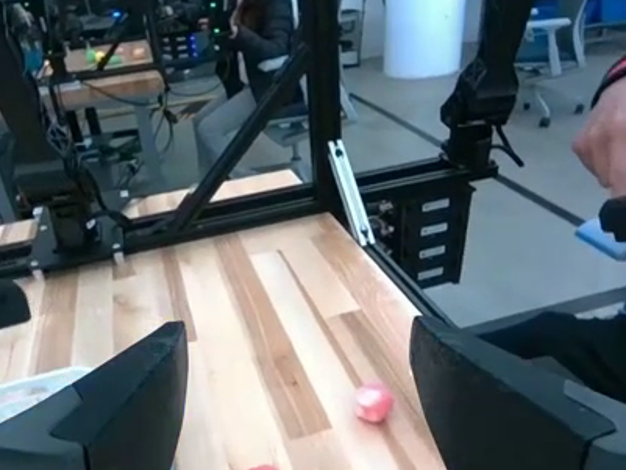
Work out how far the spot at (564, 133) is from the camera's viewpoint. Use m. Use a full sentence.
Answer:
The range from the camera to the spot at (564, 133) is 3.55 m.
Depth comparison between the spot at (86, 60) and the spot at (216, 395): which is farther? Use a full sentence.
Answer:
When the spot at (86, 60) and the spot at (216, 395) are compared by camera distance, the farther is the spot at (86, 60).
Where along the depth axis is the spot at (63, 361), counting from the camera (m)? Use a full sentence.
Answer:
Along the camera's viewing axis, the spot at (63, 361) is 0.49 m out.
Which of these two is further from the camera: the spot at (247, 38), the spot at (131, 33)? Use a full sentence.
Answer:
Of the spot at (247, 38) and the spot at (131, 33), the one farther from the camera is the spot at (131, 33).
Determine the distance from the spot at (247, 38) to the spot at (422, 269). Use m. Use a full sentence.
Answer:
As the crow flies, the spot at (247, 38) to the spot at (422, 269) is 1.38 m.
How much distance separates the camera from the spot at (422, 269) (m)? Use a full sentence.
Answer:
The camera sees the spot at (422, 269) at a depth of 0.85 m.
